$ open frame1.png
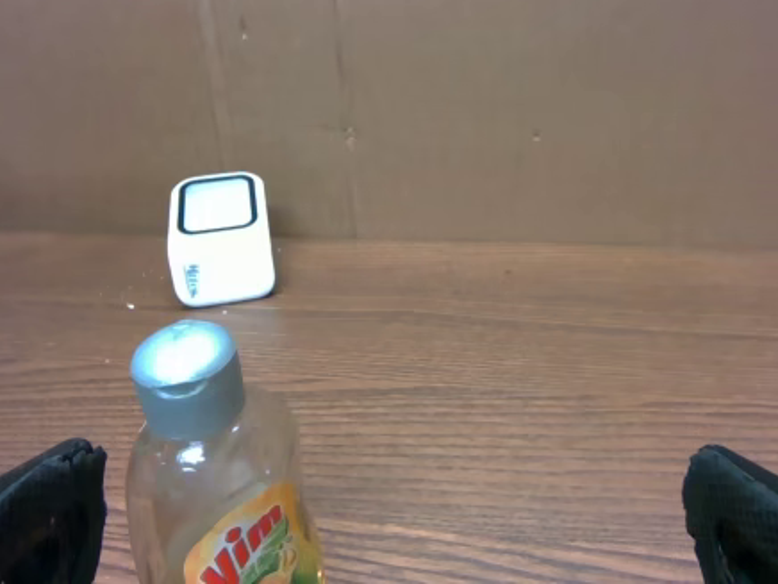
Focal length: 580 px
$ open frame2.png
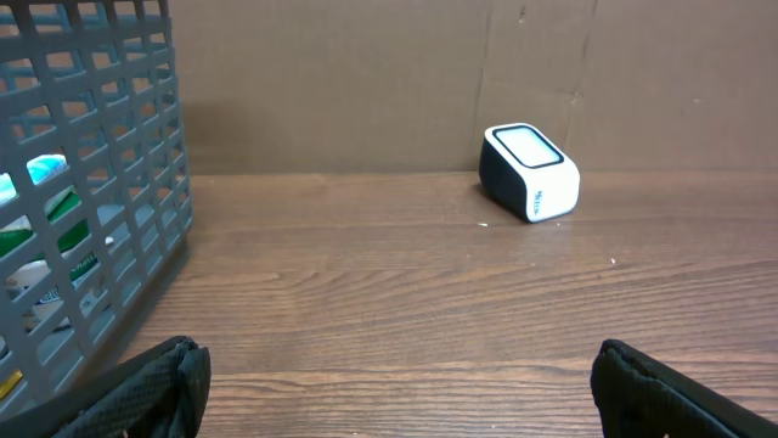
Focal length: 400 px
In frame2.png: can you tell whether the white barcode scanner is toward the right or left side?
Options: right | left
right
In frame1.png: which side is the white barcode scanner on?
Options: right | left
left
